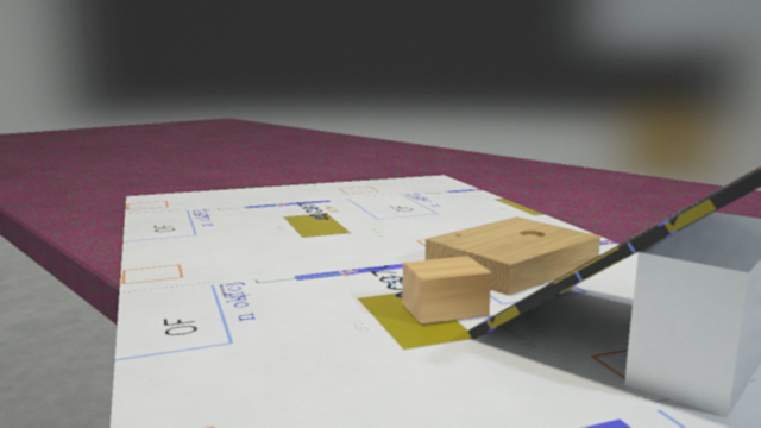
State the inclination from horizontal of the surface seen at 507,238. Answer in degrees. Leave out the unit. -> 0
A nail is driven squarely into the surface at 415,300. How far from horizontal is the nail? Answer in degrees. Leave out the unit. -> 0
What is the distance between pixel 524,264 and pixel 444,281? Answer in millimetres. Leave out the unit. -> 68
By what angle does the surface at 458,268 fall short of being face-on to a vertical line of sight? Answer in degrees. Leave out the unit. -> 0
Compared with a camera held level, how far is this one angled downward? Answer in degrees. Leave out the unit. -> 14
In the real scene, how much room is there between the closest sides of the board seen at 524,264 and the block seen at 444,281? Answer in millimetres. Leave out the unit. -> 19
